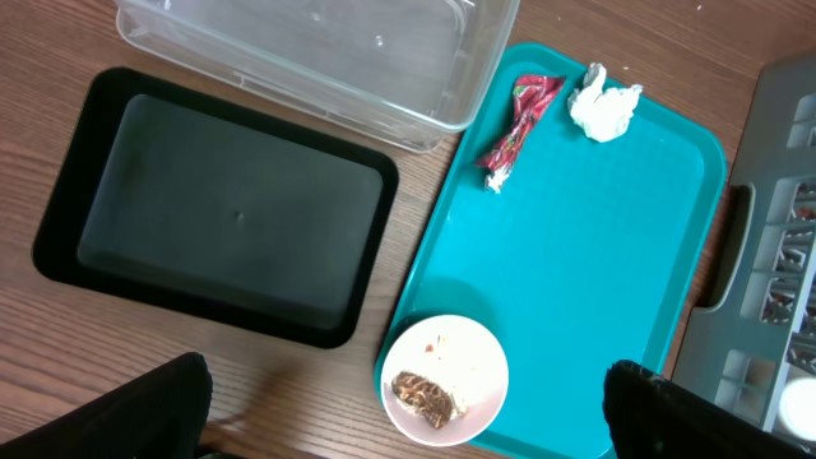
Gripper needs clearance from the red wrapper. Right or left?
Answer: left
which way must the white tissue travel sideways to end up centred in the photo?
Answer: left
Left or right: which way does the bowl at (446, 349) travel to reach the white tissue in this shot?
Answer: right
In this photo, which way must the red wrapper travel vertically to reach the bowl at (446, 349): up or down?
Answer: down
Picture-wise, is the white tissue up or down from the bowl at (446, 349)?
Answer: up
